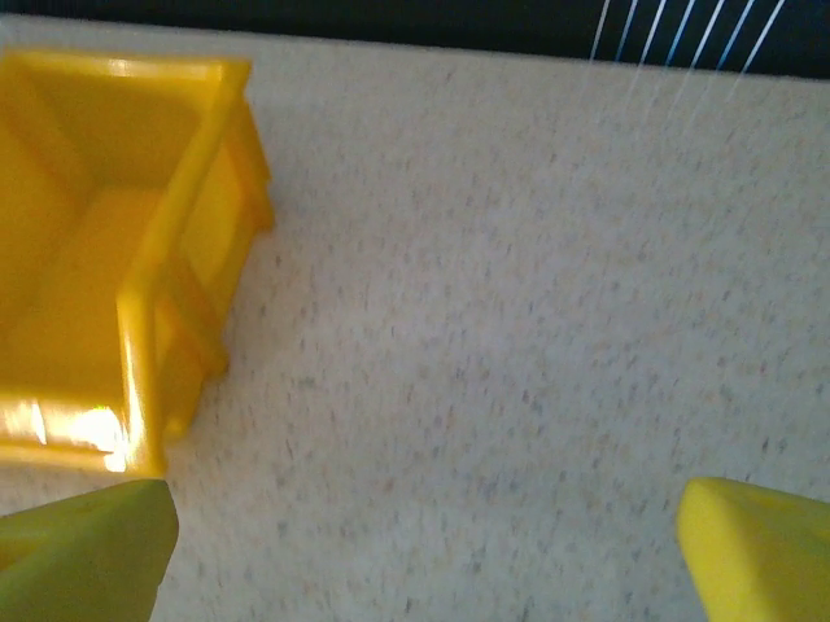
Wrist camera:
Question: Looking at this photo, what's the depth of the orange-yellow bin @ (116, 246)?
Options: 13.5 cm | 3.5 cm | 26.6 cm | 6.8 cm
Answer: 26.6 cm

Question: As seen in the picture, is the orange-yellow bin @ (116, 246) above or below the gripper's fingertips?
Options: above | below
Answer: above

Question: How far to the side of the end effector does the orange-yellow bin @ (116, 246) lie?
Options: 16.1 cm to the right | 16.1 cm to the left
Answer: 16.1 cm to the left

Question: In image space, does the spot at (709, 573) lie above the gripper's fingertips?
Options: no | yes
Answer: no

